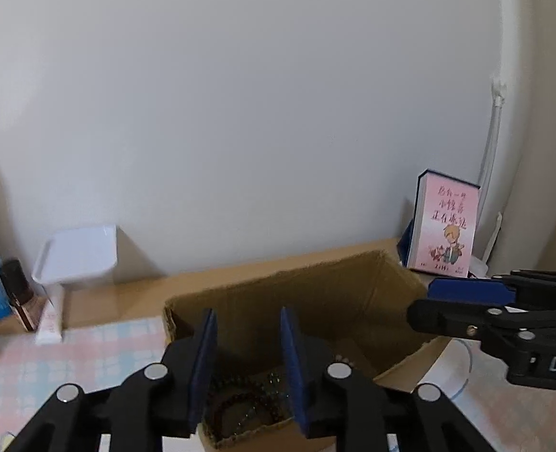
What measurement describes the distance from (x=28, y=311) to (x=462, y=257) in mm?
585

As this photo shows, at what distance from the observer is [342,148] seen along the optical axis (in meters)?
0.415

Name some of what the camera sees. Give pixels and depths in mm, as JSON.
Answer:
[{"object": "white tray", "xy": [79, 255], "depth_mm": 254}]

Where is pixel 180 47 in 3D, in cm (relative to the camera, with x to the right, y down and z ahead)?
(-10.0, -19.7, 26.5)

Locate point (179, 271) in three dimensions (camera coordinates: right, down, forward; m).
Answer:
(-0.134, 0.061, 0.382)

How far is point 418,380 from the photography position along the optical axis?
0.195 meters

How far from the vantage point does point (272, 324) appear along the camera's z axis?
0.213 meters

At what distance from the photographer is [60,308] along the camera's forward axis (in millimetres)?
259

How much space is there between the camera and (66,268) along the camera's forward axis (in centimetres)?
23.3

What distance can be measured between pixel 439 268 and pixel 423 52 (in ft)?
1.195

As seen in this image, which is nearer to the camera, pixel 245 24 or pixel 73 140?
pixel 73 140

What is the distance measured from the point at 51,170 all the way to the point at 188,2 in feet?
0.790

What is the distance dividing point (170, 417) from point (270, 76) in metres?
0.351

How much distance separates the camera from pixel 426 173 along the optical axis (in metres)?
0.408

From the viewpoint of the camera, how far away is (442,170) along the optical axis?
548 millimetres

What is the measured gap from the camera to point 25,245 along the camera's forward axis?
26.2 cm

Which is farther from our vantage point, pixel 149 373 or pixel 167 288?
pixel 167 288

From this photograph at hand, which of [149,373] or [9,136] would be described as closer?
[149,373]
